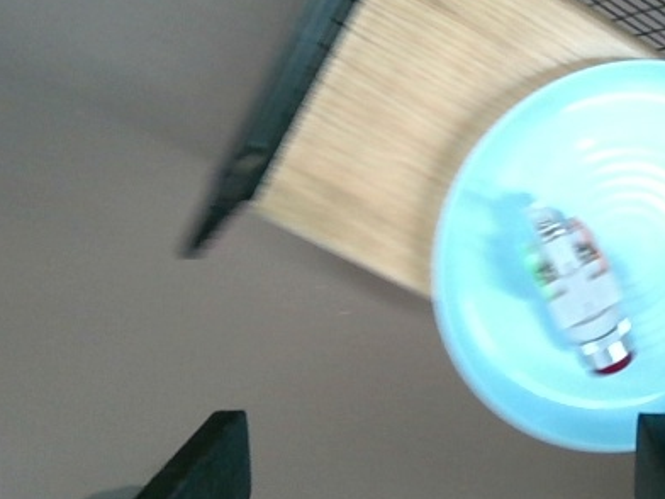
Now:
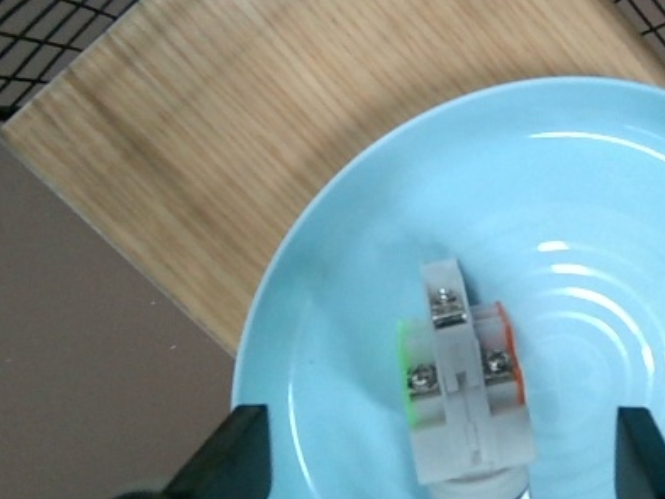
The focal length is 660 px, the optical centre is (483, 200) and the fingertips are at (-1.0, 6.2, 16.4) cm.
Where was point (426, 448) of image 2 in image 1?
[559, 309]
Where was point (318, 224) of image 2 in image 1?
[457, 205]
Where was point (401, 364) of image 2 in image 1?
[530, 269]
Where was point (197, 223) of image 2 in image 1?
[381, 225]
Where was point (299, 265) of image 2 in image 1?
[453, 231]
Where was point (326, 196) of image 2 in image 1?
[456, 185]
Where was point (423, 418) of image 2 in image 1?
[552, 294]
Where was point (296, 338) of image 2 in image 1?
[463, 274]
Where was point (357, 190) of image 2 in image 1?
[473, 178]
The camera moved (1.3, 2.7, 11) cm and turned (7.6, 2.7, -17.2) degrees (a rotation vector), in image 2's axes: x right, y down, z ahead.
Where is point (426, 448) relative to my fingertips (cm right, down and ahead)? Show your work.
Match in image 1: (559, 309)
Lens distortion: small
Corrected for the turn = (559, 309) rotated by (-7.6, -2.7, 17.2) degrees = (480, 413)
Shift in x = 480 - 426 = 54 px
Pixels from centre = 480 - 483 = -3 px
Depth = (focal length × move right - pixels from centre × move ahead) / shift = (660 × 1.3 - (-3) × 11) / 54 = (858 - (-33)) / 54 = 891 / 54 = 16.5 cm
Right of the camera = (x - centre x) × depth / focal length = (426 - 483) × 16.5 / 660 = -1.4 cm
Down from the camera = (y - centre y) × depth / focal length = (448 - 200) × 16.5 / 660 = 6.2 cm
From the fingertips = (right, down, depth) - fingertips = (-1.4, 6.2, 16.5) - (-1.0, 6.2, 16.4) = (-0.4, 0.0, 0.1) cm
Between the fingers? yes
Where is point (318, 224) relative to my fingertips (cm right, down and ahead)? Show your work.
Match in image 1: (457, 205)
Lens distortion: small
Corrected for the turn = (457, 205) rotated by (-7.6, -2.7, 17.2) degrees = (412, 279)
Shift in x = 412 - 318 = 94 px
Pixels from centre = 412 - 483 = -71 px
Depth = (focal length × move right - pixels from centre × move ahead) / shift = (660 × 1.3 - (-71) × 11) / 94 = (858 - (-781)) / 94 = 1639 / 94 = 17.4 cm
Right of the camera = (x - centre x) × depth / focal length = (318 - 483) × 17.4 / 660 = -4.3 cm
Down from the camera = (y - centre y) × depth / focal length = (224 - 200) × 17.4 / 660 = 0.6 cm
From the fingertips = (right, down, depth) - fingertips = (-4.3, 0.6, 17.4) - (-1.0, 6.2, 16.4) = (-3.3, -5.6, 1.0) cm
Between the fingers? no
